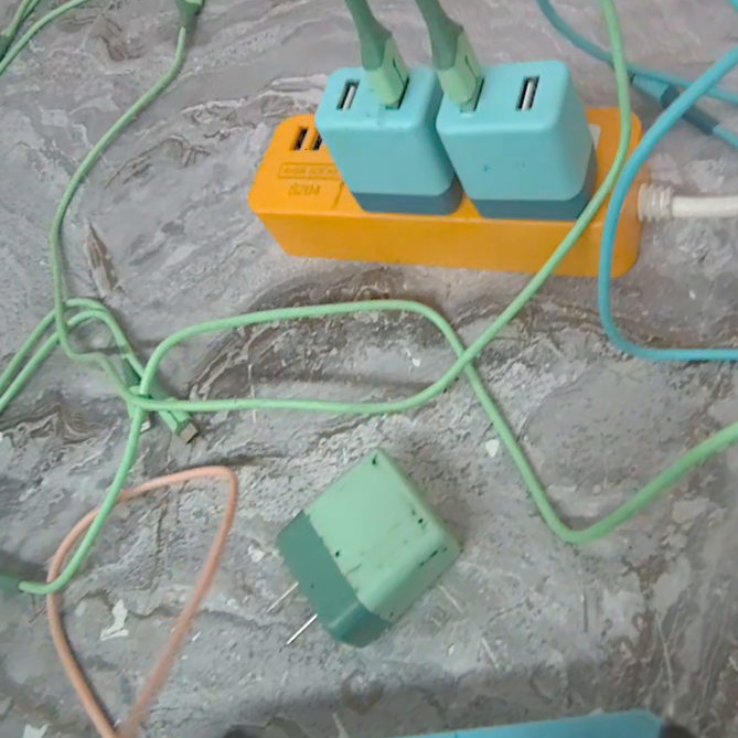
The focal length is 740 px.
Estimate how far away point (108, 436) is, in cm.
32.4
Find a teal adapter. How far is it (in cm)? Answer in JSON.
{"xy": [521, 146], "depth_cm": 22.5}
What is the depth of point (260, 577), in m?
0.27
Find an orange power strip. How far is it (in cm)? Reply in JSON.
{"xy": [300, 201], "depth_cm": 30.3}
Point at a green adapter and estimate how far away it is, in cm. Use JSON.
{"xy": [366, 545], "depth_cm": 23.3}
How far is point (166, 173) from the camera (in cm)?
39.0
